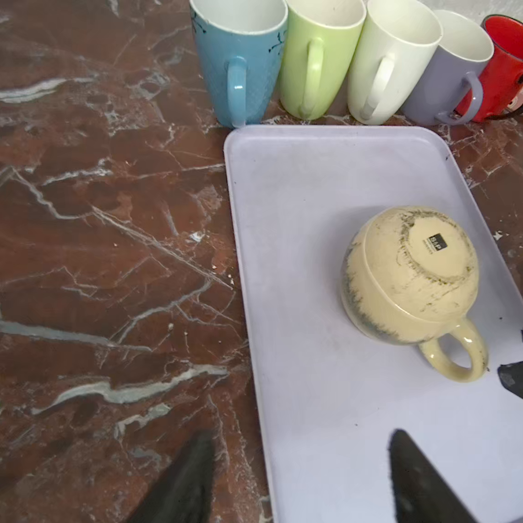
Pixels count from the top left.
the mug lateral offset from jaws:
right by 7.1 cm
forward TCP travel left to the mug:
12.0 cm
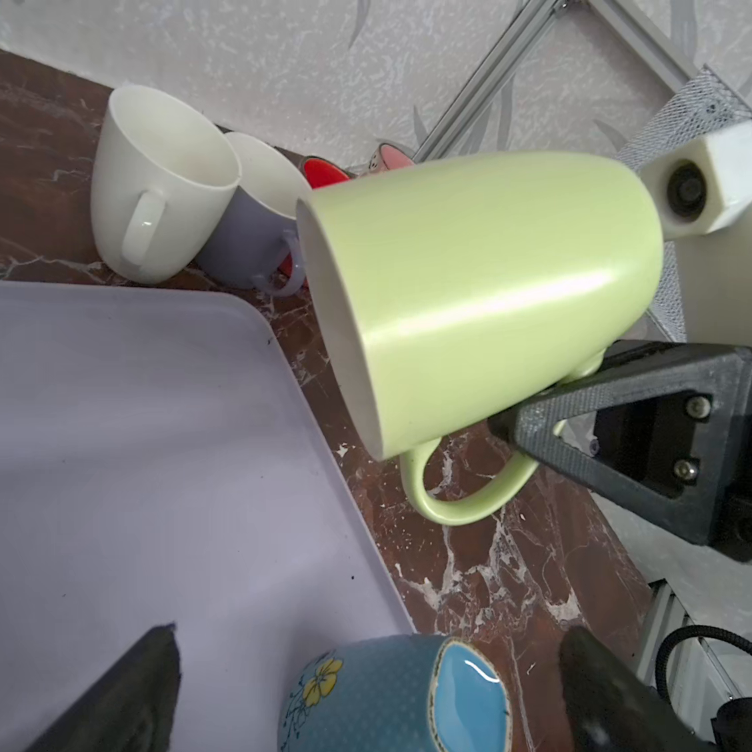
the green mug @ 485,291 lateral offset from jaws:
right by 2.8 cm
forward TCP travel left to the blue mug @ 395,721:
5.2 cm
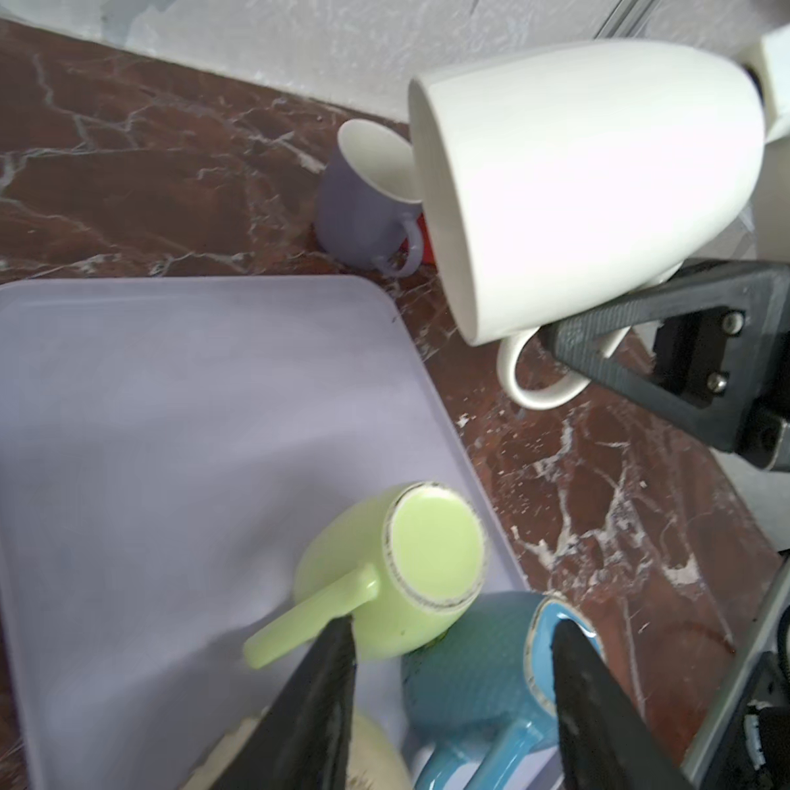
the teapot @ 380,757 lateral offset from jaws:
left by 3.0 cm
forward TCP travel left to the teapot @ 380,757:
3.6 cm
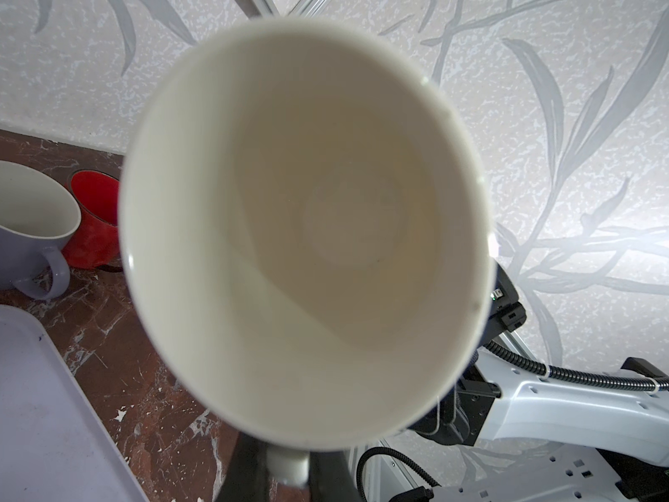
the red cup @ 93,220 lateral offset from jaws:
left by 22.1 cm
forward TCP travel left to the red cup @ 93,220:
23.6 cm
